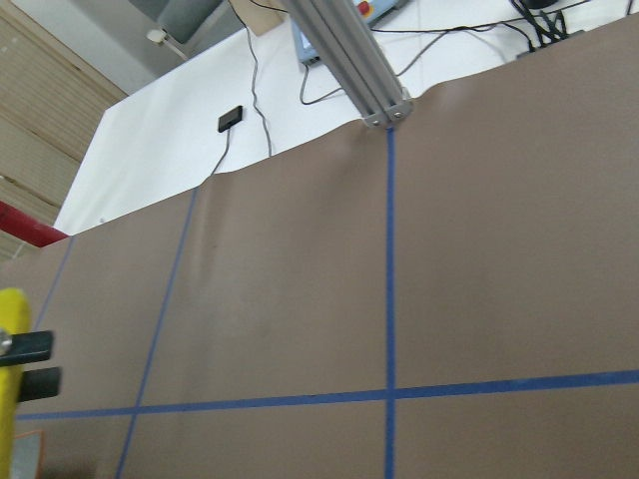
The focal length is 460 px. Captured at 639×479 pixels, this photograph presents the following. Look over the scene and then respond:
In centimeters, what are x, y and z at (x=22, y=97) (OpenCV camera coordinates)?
(-130.3, -61.7, 201.1)

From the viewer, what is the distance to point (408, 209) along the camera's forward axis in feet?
1.836

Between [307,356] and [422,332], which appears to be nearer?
[422,332]

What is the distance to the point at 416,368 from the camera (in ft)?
1.513

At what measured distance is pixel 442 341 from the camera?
0.459 metres

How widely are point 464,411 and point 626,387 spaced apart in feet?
0.426

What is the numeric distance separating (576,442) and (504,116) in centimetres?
35.7

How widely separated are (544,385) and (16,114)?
2.268 metres

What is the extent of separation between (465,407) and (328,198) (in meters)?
0.331

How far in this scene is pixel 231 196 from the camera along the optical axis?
78.1 centimetres

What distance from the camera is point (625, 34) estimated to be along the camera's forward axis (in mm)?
506

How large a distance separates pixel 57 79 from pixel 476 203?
7.505 feet

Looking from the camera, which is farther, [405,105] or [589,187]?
[405,105]

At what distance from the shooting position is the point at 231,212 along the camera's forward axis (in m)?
0.759

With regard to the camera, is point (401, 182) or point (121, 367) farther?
point (121, 367)

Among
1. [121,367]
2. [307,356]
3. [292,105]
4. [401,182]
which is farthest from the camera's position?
[292,105]

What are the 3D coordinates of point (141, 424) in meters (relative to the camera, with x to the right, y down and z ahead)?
(-0.249, 0.261, 0.642)

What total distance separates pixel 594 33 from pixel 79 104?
2302 millimetres

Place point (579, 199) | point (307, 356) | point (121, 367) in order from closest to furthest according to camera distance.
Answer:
point (579, 199) → point (307, 356) → point (121, 367)

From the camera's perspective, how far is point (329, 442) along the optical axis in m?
0.475

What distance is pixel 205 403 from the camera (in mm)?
594

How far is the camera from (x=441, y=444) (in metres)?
0.415

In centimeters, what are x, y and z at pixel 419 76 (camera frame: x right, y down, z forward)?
(17.8, -28.7, 81.8)
